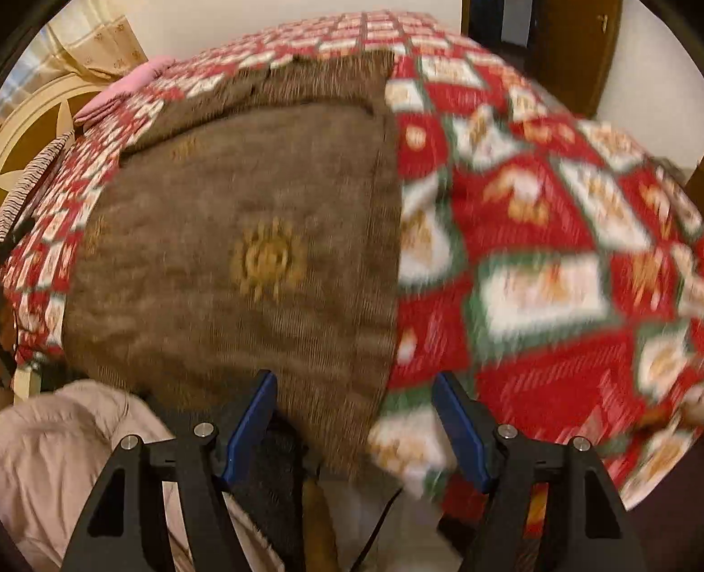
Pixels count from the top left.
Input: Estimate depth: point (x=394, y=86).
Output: roughly 24.5 centimetres
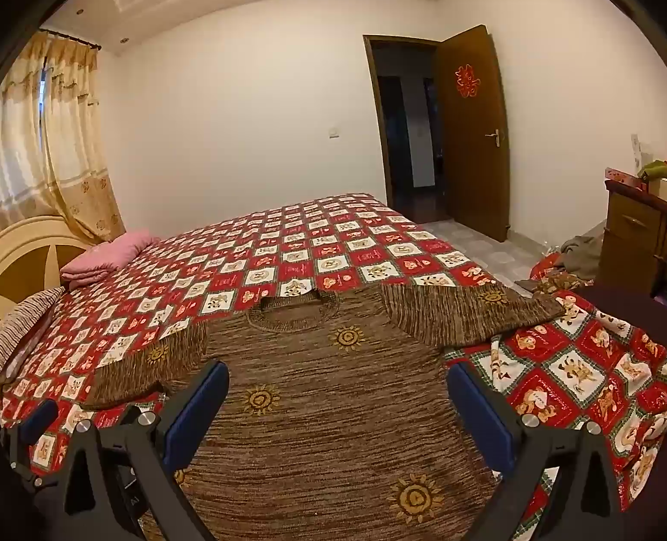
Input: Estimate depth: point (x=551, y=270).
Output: roughly 114.8 centimetres
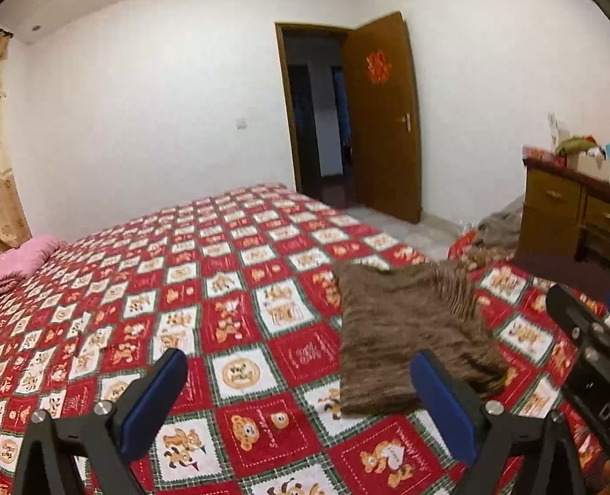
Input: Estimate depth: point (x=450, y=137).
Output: roughly 176.2 centimetres
